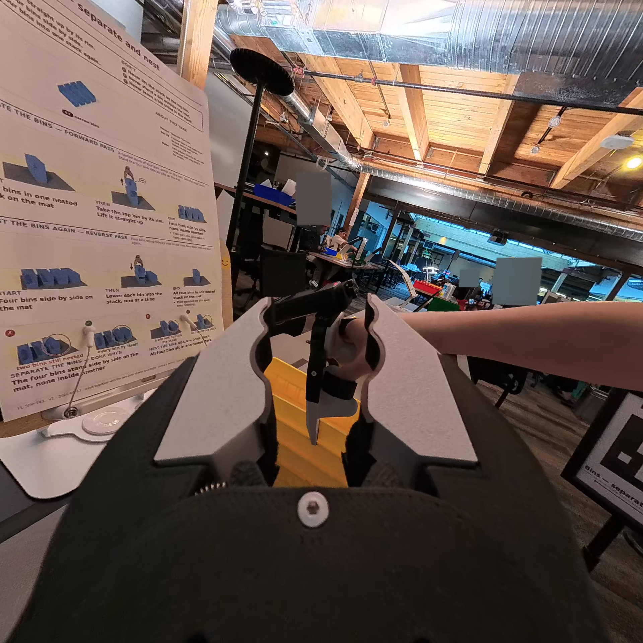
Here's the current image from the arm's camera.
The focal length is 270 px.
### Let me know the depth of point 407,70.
about 3284 millimeters

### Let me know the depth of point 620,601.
about 1300 millimeters

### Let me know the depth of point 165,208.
about 383 millimeters

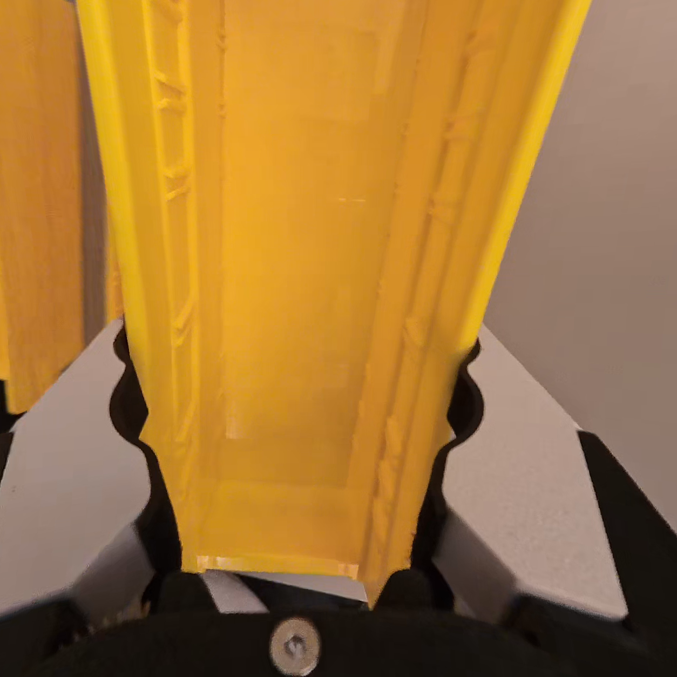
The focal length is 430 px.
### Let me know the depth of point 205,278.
about 180 millimeters

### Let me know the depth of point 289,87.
about 182 millimeters

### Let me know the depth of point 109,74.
about 93 millimeters

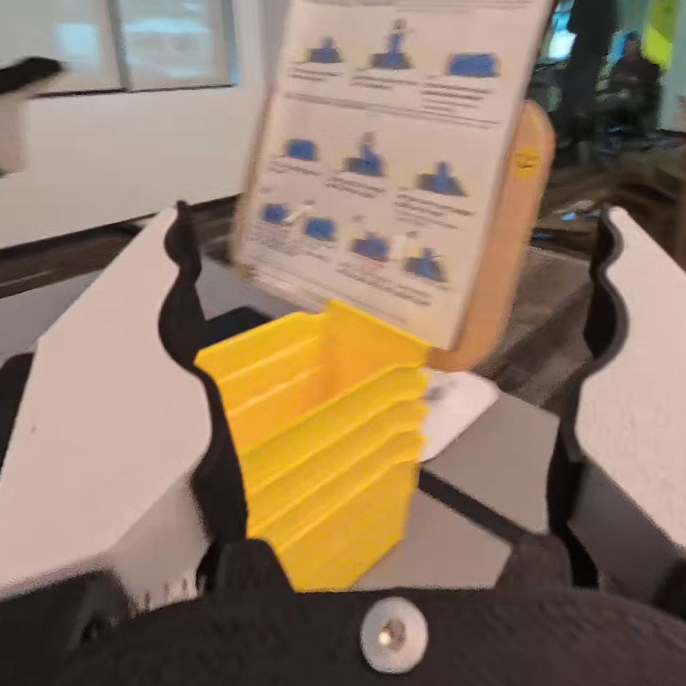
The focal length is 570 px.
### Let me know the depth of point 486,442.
about 584 millimeters

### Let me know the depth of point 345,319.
about 451 millimeters

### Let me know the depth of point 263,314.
about 825 millimeters

